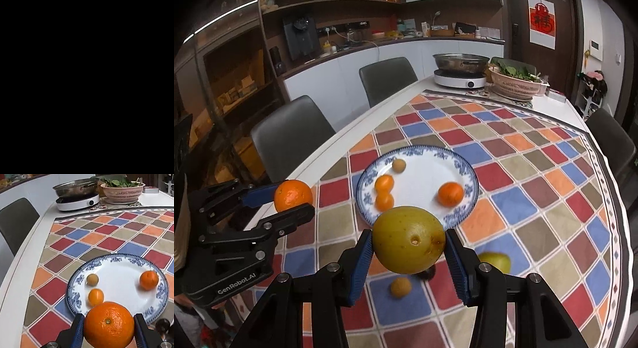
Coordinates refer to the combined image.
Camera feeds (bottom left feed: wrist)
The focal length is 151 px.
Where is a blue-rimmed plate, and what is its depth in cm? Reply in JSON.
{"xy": [156, 300], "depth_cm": 28.9}
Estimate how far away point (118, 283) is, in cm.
33.9
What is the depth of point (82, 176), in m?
1.555
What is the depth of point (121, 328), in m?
0.098
